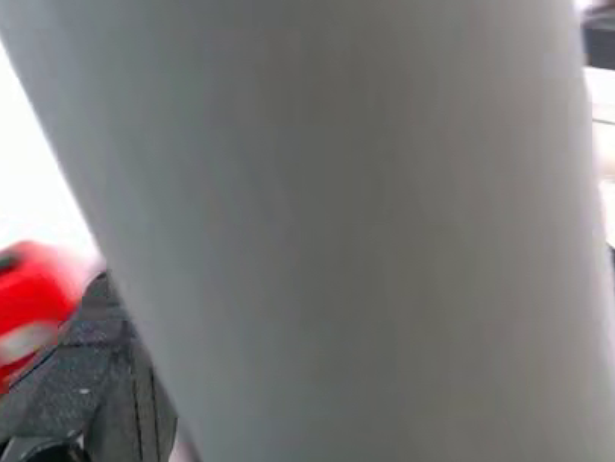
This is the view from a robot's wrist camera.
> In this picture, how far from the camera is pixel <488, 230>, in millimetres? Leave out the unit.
49
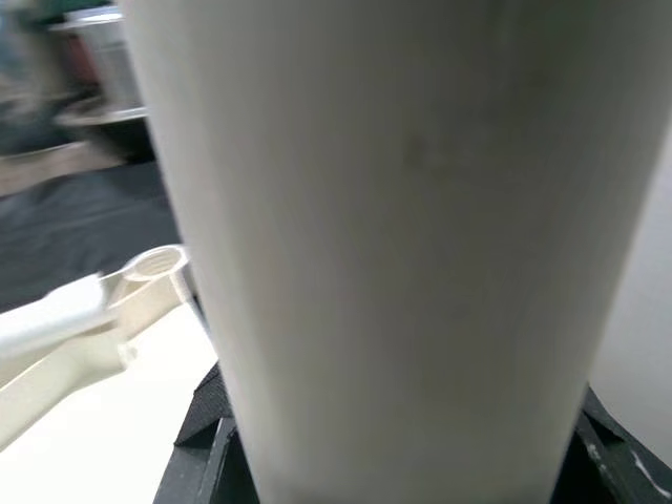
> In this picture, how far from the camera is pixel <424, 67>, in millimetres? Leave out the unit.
41
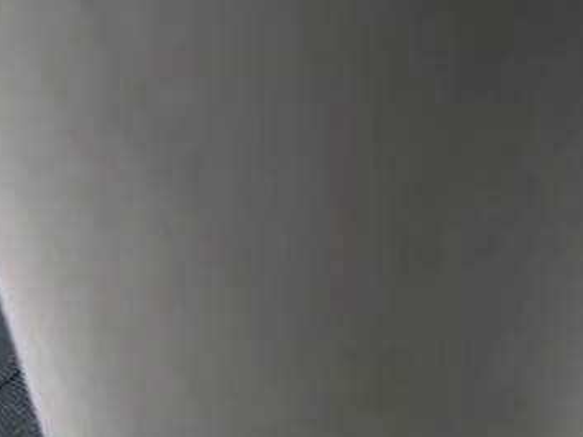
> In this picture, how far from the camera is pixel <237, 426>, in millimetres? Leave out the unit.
58
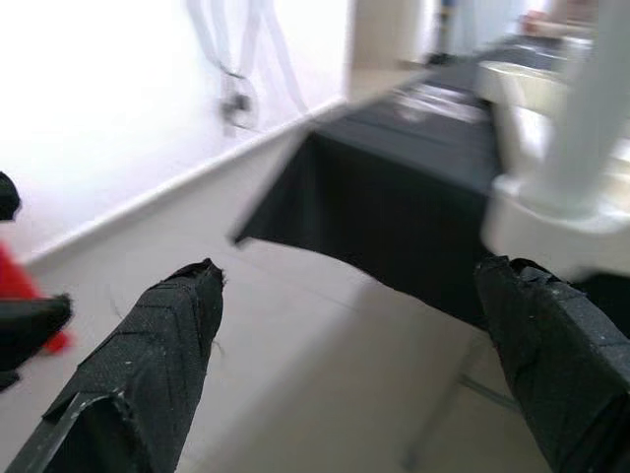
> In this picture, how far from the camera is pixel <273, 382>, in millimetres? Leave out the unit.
845
